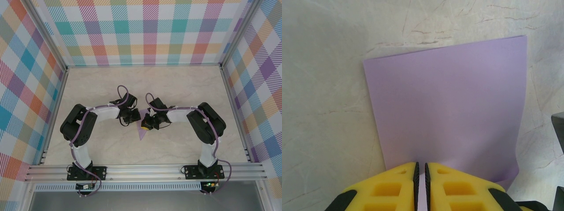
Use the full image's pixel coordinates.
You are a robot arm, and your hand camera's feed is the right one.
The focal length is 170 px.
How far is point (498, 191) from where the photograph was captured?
0.201 feet

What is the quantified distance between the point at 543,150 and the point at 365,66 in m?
0.171

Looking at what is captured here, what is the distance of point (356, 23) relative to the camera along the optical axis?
0.063 meters

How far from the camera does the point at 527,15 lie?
0.101m

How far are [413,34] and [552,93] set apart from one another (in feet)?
0.419

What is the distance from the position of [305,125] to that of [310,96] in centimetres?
1.2

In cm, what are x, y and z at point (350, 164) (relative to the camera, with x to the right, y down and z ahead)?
(-3.1, 2.6, 7.6)

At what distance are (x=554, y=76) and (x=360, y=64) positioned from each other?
142 mm

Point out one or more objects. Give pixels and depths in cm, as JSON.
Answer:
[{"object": "paper", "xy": [449, 110], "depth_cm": 9.4}]

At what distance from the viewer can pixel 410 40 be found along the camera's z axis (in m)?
0.073

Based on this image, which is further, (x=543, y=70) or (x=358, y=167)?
(x=543, y=70)

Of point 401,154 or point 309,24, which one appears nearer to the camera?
point 309,24

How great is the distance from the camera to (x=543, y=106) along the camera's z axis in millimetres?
137

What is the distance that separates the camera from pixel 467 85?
9.5cm

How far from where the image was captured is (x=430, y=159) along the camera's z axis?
97 millimetres

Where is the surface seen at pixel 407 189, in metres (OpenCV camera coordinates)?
(-0.005, 0.031, 0.063)

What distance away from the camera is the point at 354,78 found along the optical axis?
0.221 ft
